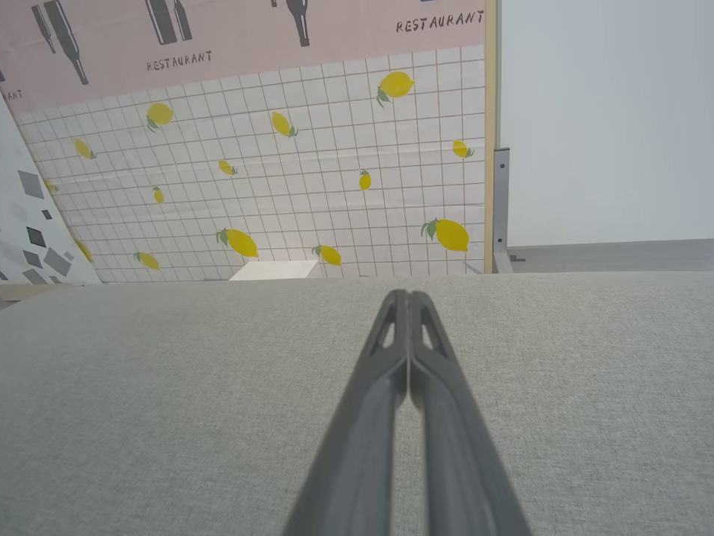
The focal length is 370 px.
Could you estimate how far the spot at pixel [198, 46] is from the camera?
0.856 m
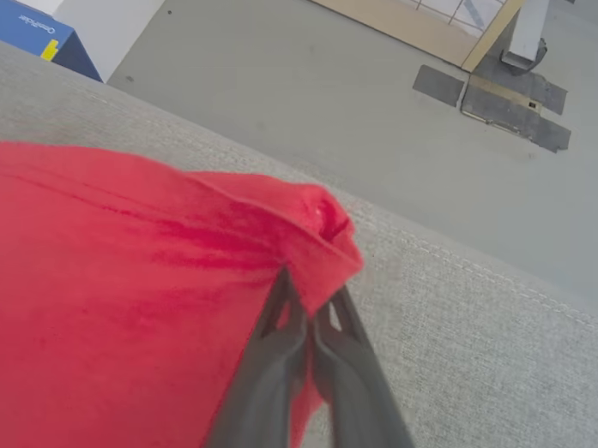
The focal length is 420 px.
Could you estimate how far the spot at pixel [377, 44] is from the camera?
0.678 m
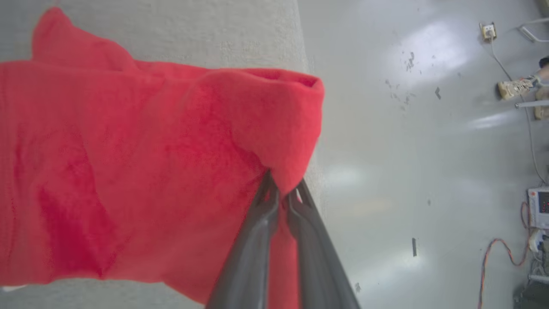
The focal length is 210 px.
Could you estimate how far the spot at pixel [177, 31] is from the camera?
0.192 m
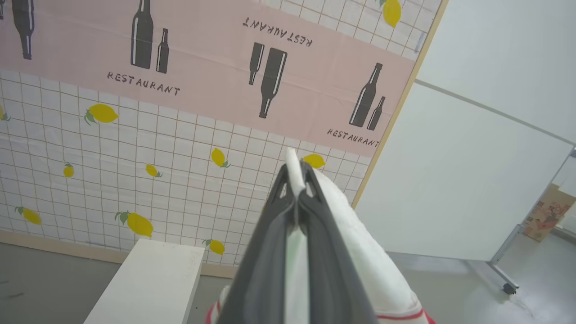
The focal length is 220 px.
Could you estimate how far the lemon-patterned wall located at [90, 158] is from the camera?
0.610 m
